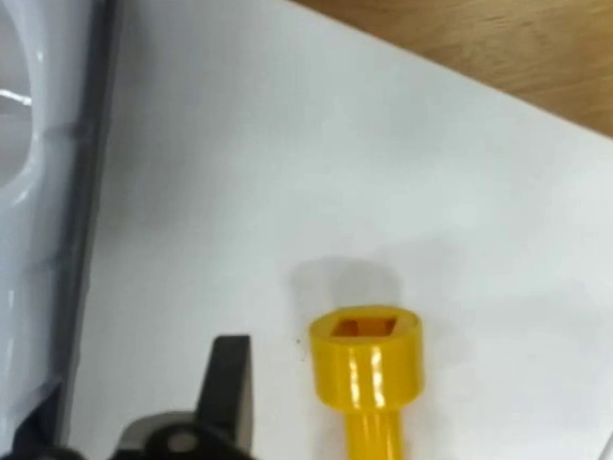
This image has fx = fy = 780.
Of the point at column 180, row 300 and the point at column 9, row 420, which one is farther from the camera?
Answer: The point at column 180, row 300
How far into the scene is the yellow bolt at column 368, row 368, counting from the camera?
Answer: 7.7 in
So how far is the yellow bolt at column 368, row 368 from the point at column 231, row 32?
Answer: 3.6 in
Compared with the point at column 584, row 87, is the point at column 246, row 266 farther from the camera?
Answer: No
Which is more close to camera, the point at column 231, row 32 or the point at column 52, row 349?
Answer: The point at column 52, row 349
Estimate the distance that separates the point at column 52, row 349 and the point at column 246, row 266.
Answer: 2.4 in
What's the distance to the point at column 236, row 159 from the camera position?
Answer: 8.2 in
